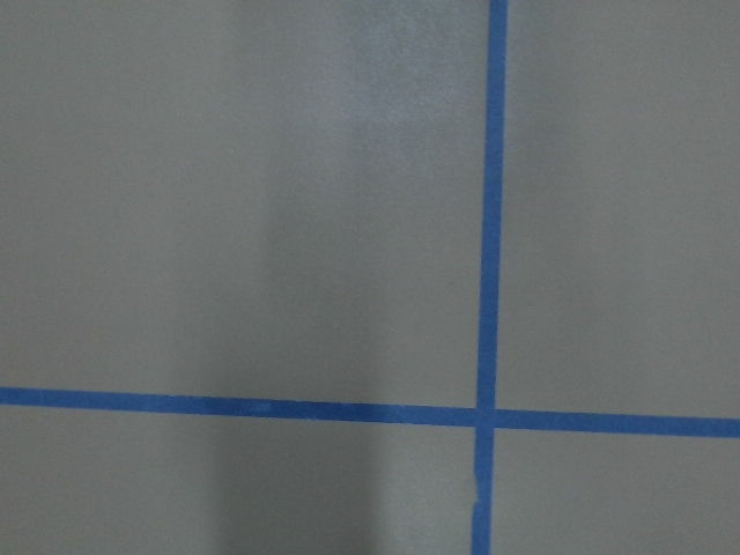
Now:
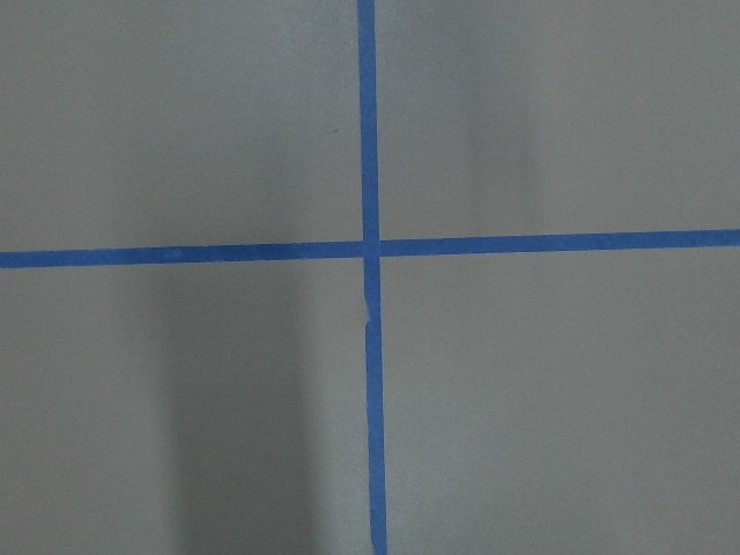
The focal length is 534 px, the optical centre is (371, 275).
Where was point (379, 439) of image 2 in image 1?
out of view
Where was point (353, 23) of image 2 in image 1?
[478, 169]
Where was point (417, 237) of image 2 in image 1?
[539, 409]
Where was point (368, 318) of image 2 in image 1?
[477, 497]
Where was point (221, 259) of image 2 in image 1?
[315, 416]
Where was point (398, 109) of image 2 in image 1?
[523, 264]
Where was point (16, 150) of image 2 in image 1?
[106, 281]
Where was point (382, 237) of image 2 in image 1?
[497, 406]
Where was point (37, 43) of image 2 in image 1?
[139, 170]
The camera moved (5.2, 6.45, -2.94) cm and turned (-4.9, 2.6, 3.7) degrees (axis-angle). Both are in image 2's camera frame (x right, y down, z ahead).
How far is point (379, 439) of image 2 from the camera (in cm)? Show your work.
Match in image 1: out of view, so can't triangulate
Depth by eye ~ 33.1 cm
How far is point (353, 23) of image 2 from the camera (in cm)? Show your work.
Match in image 1: (478, 169)
Lens distortion: small
Without the rotation = (478, 169) rotated by (4.9, -2.6, -3.7) degrees = (446, 116)
Parallax in x = 446 - 353 = 93 px
Pixels from centre = 446 - 371 = 75 px
Depth = (focal length * move right - pixels from centre * move ahead) / parallax = (534 * 5.2 - 75 * (-2.94)) / 93 = (2776.8 - (-220.5)) / 93 = 2997.3 / 93 = 32.2 cm
